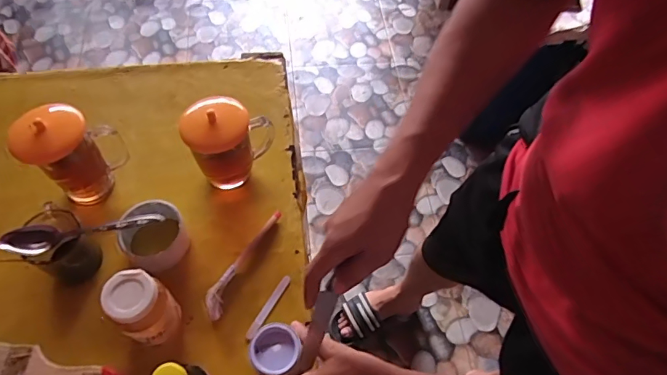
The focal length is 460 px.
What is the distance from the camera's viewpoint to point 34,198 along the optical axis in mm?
647

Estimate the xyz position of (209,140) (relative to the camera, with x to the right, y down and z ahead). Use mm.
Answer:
(-154, -59, 570)

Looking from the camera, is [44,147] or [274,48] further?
[274,48]

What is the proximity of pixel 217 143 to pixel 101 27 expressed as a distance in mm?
1540

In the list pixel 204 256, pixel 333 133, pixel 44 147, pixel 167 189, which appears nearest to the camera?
pixel 44 147

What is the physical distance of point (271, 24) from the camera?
1.856 meters

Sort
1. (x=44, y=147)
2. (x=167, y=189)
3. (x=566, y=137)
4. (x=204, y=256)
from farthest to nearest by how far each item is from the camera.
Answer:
(x=167, y=189) > (x=204, y=256) > (x=44, y=147) > (x=566, y=137)

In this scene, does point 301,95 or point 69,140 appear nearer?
point 69,140

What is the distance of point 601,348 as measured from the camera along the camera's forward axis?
0.434 metres

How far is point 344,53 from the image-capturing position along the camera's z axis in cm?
182.1

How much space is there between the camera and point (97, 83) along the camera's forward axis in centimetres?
74.7

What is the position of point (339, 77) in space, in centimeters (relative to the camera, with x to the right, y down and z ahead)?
(2.1, -41.7, 175.5)

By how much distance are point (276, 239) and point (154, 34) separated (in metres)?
1.495

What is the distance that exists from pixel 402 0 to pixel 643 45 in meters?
1.852

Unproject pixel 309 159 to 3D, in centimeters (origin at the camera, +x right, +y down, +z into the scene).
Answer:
(-8.0, -9.5, 154.0)

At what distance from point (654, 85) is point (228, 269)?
1.566 ft

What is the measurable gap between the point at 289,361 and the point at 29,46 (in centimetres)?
180.2

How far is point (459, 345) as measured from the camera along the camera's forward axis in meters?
1.274

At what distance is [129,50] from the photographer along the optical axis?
1.759 metres

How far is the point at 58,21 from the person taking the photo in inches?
70.69

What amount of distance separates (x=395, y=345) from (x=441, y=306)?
174mm

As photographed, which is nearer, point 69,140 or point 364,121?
point 69,140

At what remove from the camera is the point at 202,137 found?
1.878 feet
